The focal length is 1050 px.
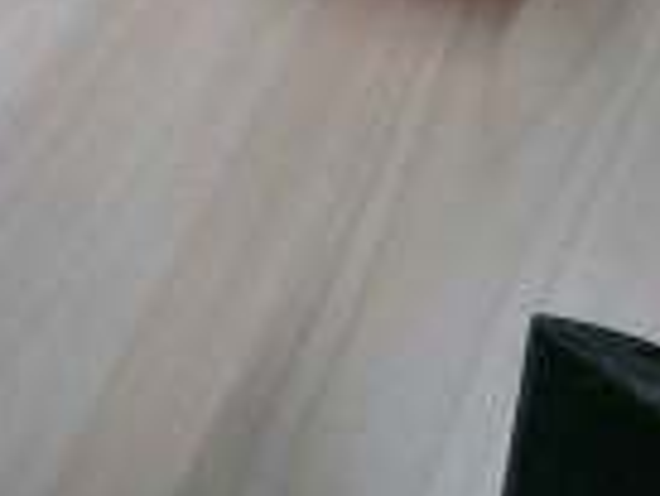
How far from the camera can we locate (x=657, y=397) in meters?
0.088

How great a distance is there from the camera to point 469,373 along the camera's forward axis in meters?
0.161

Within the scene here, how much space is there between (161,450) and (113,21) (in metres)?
0.072

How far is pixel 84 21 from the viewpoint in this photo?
169 mm

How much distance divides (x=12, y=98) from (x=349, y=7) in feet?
0.199

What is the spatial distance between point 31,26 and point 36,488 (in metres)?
0.076

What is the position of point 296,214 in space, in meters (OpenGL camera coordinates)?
(-0.006, 0.005, -0.164)

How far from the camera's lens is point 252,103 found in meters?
0.171

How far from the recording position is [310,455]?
5.79 inches

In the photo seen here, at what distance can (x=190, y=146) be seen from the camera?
16.4cm

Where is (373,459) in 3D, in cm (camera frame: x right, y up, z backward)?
(0.5, -3.0, -15.0)

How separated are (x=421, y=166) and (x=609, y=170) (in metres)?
0.032

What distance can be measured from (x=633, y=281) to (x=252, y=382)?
0.064 m

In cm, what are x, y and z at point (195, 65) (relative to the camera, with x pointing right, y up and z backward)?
(-2.2, 3.0, -17.1)

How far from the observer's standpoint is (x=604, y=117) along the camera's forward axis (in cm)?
19.1

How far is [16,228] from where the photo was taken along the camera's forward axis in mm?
149

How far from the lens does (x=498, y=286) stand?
169 mm
